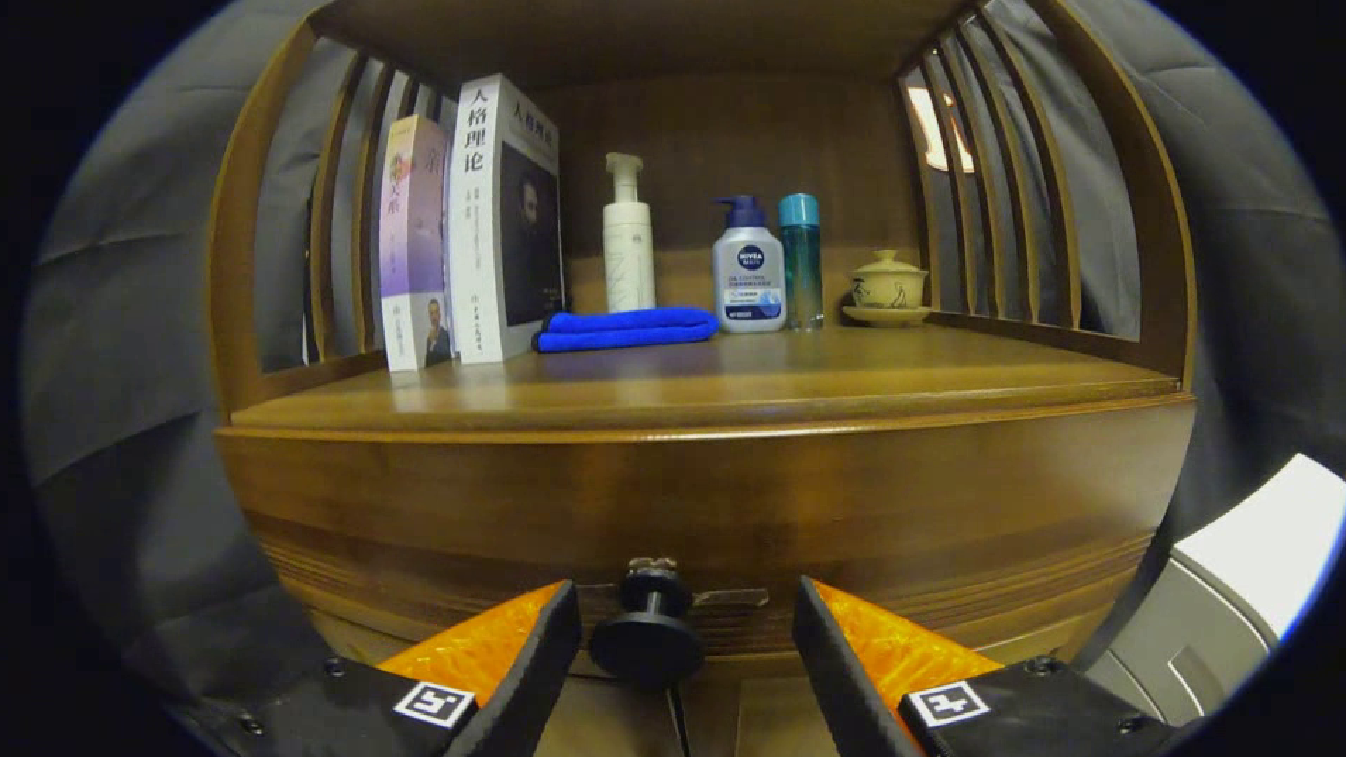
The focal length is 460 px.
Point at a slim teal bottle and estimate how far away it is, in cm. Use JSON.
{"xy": [799, 255], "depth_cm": 36.9}
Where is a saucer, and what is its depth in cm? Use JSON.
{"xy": [888, 319], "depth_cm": 38.0}
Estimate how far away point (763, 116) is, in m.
0.41
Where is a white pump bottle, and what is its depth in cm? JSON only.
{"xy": [627, 241], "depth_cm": 36.6}
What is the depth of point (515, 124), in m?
0.28
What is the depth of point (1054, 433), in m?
0.14
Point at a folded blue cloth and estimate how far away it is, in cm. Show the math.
Location: (627, 329)
Edges: (539, 334), (716, 321)
Span in pixels = √((716 - 539)² + (334 - 321)²) = 177 px
True span ≈ 13.2 cm
Depth = focal length × true span / span in pixels = 460 × 13.2 / 177 = 34.3 cm
